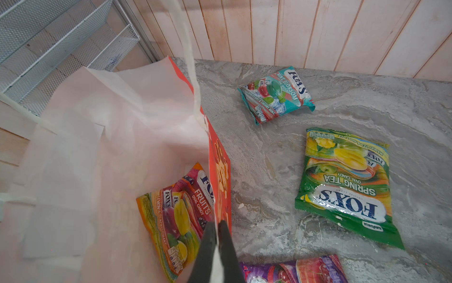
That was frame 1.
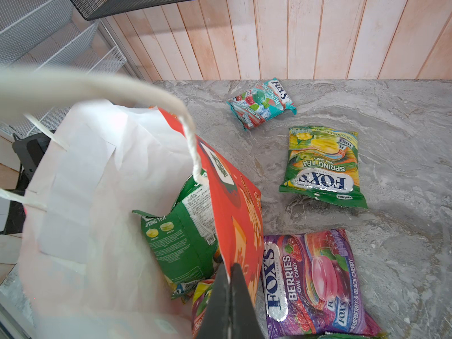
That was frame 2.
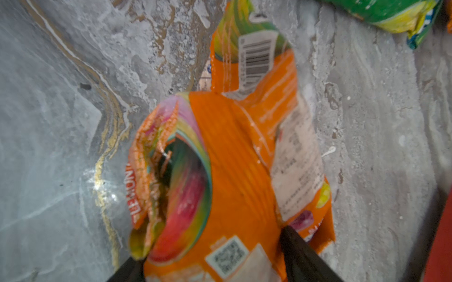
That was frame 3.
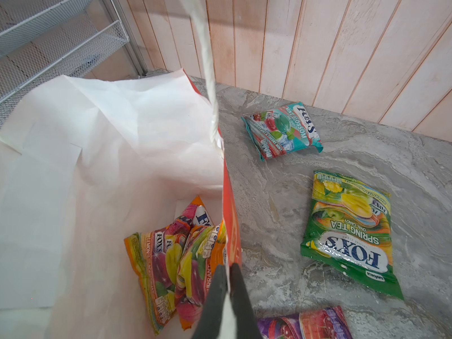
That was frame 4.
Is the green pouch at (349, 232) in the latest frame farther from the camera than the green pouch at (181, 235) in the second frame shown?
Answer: yes
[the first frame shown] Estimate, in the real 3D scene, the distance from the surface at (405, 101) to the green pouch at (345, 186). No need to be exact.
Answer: 236 mm
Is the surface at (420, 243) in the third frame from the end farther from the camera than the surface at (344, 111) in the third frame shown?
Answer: yes
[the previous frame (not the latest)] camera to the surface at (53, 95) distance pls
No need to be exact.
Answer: 81 mm
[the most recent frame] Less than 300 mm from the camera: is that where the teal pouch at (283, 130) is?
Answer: no
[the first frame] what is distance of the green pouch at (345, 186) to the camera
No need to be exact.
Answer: 270 mm
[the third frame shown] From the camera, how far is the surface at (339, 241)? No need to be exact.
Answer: 136 mm
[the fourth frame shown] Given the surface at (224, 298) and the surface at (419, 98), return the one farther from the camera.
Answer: the surface at (419, 98)
